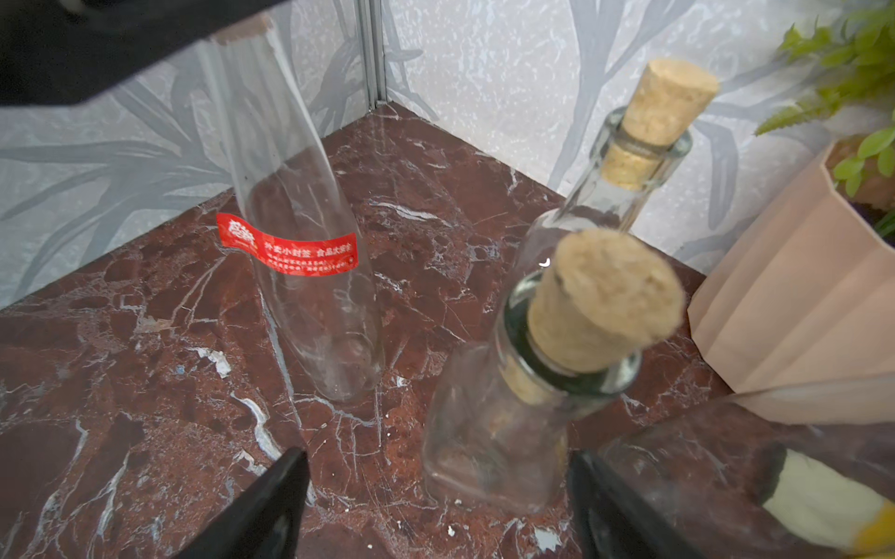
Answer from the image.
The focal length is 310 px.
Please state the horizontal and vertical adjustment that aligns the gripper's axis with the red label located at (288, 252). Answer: Move the gripper 7.6 centimetres left and 3.0 centimetres up.
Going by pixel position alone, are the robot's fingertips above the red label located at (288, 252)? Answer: No.
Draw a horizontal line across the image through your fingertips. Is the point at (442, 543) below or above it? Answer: In the image, the point at (442, 543) is below the fingertips.
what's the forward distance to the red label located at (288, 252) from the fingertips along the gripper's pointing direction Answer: About 8.3 centimetres.
